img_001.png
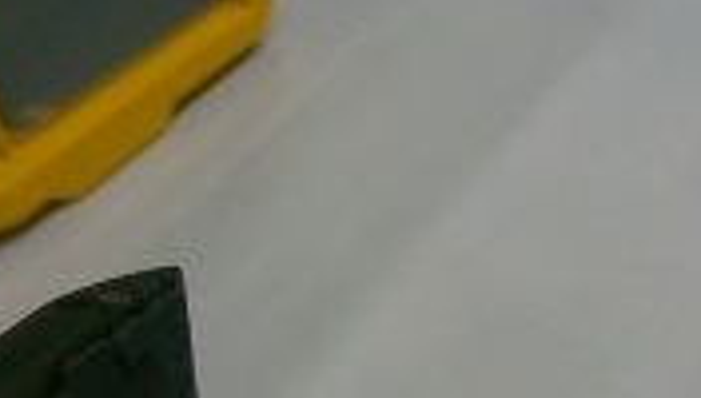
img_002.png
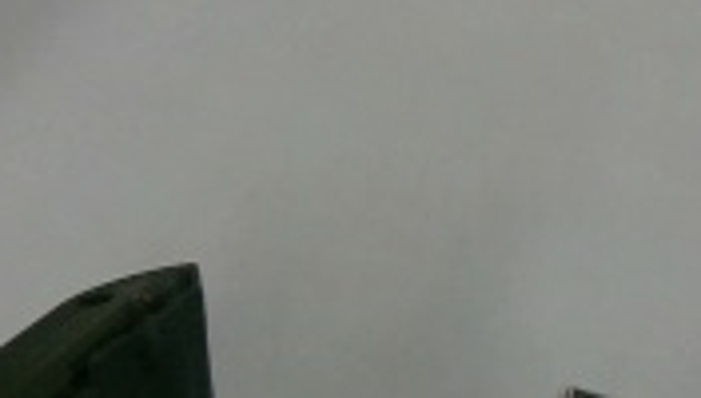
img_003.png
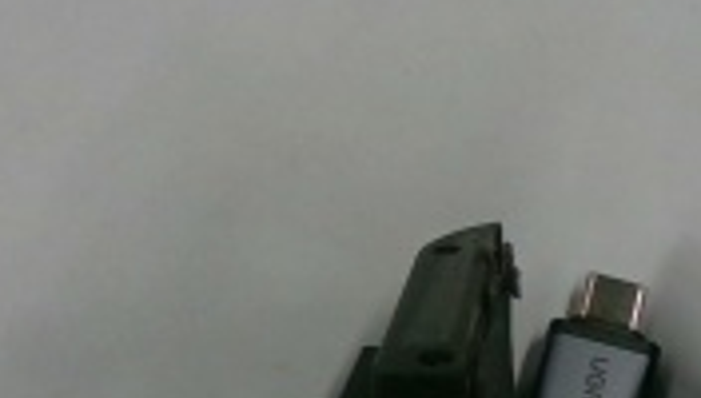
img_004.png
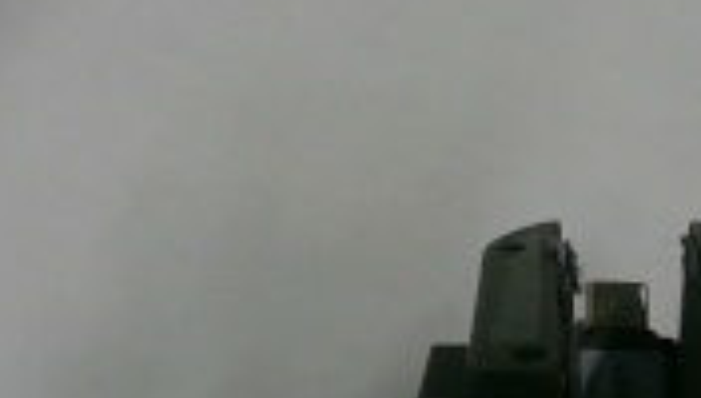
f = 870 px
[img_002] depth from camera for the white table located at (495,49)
182 millimetres
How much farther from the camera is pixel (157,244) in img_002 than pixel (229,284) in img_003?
42 millimetres
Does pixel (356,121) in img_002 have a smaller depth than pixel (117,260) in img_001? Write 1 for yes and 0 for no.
1
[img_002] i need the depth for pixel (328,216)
162 millimetres
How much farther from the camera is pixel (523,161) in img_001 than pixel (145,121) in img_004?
173 millimetres
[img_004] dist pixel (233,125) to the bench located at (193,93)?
11 millimetres
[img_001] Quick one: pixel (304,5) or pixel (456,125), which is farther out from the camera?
pixel (304,5)
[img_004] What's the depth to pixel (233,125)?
168 millimetres
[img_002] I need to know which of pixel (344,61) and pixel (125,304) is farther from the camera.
pixel (344,61)
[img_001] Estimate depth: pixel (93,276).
321 millimetres
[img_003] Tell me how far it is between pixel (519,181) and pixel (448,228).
13 millimetres
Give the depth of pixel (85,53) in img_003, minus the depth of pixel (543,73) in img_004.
-25 millimetres
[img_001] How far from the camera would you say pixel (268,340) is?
290 millimetres
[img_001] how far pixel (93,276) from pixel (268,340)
70 millimetres
